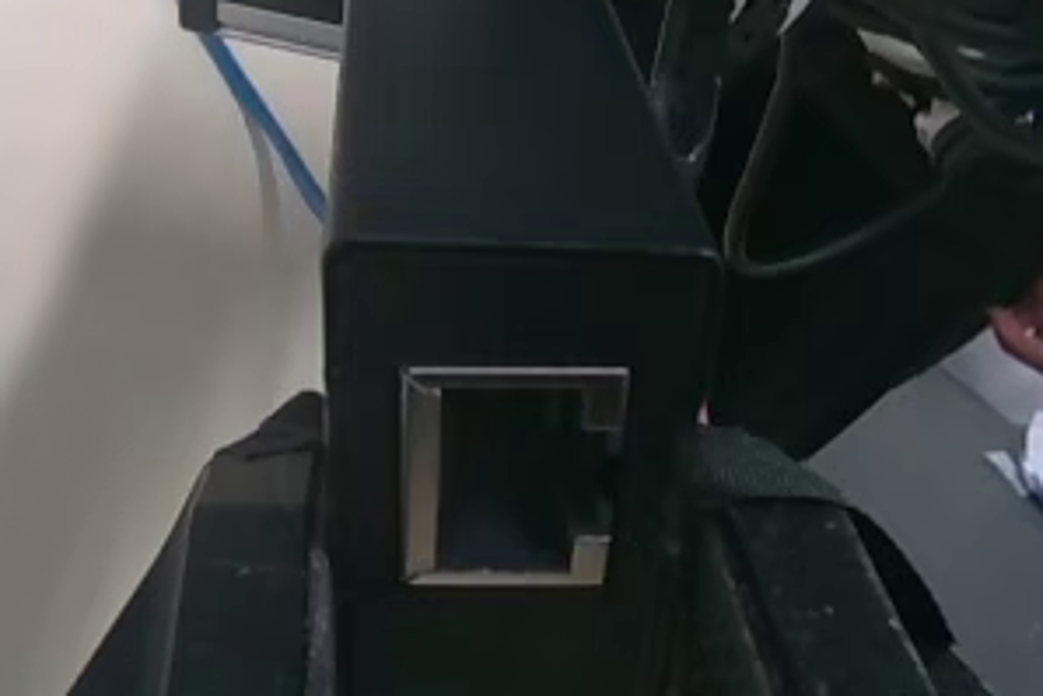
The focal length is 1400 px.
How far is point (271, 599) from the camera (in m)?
0.073
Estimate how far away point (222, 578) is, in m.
0.074
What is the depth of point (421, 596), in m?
0.079
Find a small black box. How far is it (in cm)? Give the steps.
Position in the image: (523, 274)
Edge pixels: (327, 470), (674, 475)
Apparent size = √((674 - 327)² + (475 - 470)²) = 347 px
Physical size ≈ 1.9 cm
Depth = focal length × physical size / apparent size = 1400 × 1.9 / 347 = 7.7 cm
